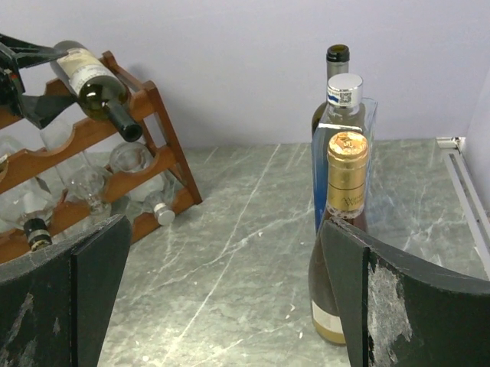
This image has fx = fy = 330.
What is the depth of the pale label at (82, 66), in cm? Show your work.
Physical size: about 5.4 cm
Endpoints: (67, 75), (96, 58)
Size in the image = sqrt((96 - 67)^2 + (75 - 58)^2) = 34 px
Depth = focal length * physical size / size in the image = 330 * 5.4 / 34 = 52.4 cm
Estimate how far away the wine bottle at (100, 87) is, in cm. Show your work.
Physical size: about 6.8 cm
Endpoints: (81, 107), (113, 75)
Size in the image = sqrt((113 - 81)^2 + (107 - 75)^2) = 45 px
Depth = focal length * physical size / size in the image = 330 * 6.8 / 45 = 49.9 cm
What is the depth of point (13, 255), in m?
0.503
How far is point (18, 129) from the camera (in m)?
0.893
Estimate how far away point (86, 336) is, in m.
0.107
